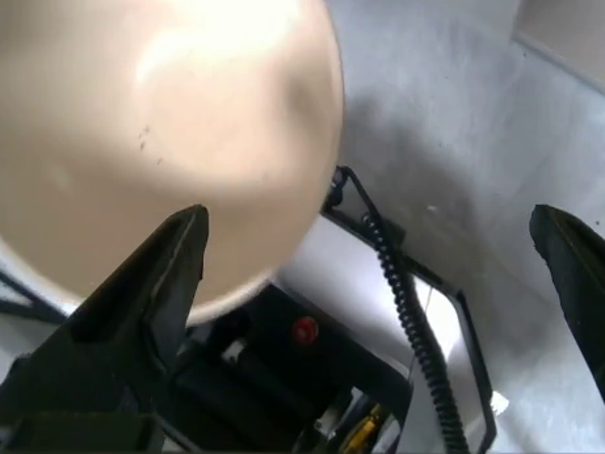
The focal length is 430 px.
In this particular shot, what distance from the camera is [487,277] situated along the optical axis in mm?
620

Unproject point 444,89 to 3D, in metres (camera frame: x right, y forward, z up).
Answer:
(0.211, 0.626, 0.204)

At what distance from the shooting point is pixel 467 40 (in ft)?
1.987

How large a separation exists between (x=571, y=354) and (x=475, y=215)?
239mm

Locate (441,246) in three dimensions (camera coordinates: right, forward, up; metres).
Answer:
(0.212, 0.642, -0.029)

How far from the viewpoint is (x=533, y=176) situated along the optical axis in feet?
1.931

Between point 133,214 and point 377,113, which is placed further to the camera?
point 377,113

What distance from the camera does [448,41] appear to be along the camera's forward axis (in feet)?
2.035

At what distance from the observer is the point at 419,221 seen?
25.71 inches

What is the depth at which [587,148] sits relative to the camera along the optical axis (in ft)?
1.841

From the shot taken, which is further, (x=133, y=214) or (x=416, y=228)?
(x=416, y=228)

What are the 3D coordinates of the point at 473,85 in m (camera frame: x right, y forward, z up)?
(0.250, 0.611, 0.207)

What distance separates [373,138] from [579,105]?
0.957 ft

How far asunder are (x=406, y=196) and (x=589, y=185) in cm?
25.5

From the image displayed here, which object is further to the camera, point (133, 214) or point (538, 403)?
point (538, 403)

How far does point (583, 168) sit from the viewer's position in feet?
1.853

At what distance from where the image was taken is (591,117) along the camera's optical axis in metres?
0.556

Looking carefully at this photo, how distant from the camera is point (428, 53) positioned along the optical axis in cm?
63.0

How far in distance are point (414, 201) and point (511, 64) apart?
237 millimetres

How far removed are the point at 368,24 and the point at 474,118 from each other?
8.66 inches

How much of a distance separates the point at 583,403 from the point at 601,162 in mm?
343
